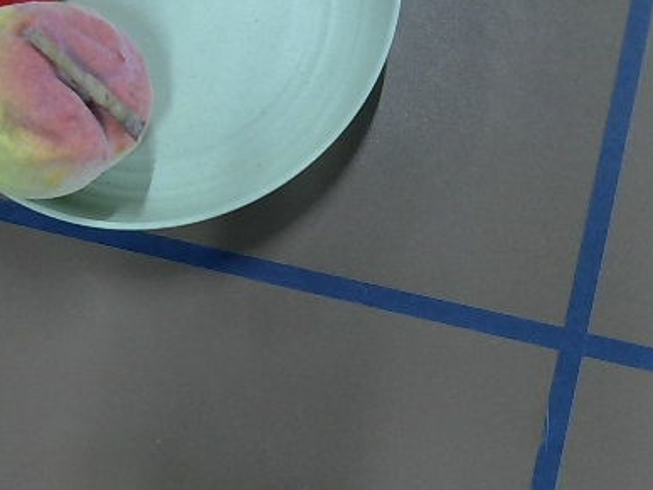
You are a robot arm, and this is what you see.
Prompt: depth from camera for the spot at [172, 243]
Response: 35.9 centimetres

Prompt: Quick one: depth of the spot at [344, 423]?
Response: 34.6 centimetres

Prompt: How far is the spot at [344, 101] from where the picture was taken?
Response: 34.7 centimetres

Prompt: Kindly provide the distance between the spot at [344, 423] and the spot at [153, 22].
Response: 20.8 centimetres

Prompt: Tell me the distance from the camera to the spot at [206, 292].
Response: 35.5 centimetres

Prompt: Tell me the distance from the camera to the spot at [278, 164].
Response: 34.7 centimetres

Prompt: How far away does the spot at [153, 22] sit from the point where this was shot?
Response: 36.9 centimetres

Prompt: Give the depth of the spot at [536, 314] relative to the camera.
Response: 35.2 centimetres

